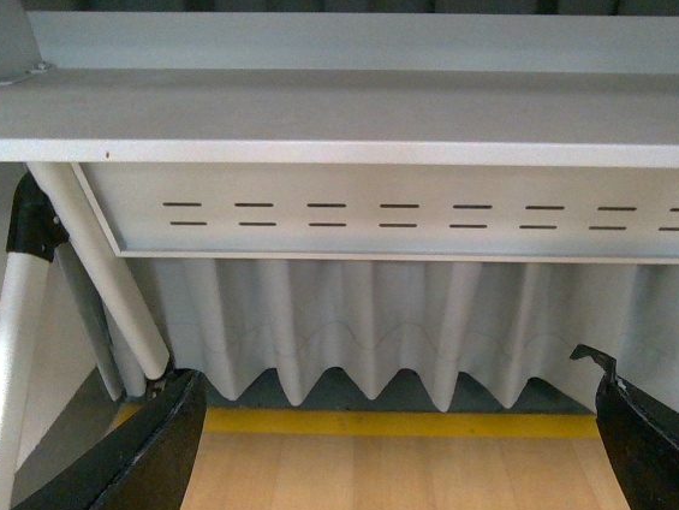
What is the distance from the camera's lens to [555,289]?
0.722 metres

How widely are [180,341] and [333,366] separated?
260 mm

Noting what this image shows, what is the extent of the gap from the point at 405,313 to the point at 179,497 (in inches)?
26.52

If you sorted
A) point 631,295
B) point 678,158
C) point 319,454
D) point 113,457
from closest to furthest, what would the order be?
point 113,457
point 678,158
point 631,295
point 319,454

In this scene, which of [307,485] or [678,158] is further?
[307,485]

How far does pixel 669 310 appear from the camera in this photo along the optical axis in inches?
26.19

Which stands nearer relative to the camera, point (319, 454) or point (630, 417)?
point (630, 417)

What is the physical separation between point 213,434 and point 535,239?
1.889 ft

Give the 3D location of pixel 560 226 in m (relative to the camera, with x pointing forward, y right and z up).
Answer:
(0.579, 0.269, 0.034)

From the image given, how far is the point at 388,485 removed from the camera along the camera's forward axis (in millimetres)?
701

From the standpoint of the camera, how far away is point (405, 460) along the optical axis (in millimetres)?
736

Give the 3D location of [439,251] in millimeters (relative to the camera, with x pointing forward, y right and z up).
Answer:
(615, 128, 3)

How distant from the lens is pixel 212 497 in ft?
2.243

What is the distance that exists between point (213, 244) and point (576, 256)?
463 millimetres

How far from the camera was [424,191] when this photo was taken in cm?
54.9

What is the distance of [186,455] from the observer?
0.292ft

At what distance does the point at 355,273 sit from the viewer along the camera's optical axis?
672mm

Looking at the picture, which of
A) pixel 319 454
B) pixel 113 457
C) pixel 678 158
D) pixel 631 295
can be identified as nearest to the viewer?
pixel 113 457

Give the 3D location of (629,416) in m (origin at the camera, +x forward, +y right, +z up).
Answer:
(0.084, 0.052, -0.029)

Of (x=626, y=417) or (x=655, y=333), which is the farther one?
(x=655, y=333)

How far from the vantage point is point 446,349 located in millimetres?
735

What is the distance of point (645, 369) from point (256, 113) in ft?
2.253

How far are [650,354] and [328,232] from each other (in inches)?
20.84
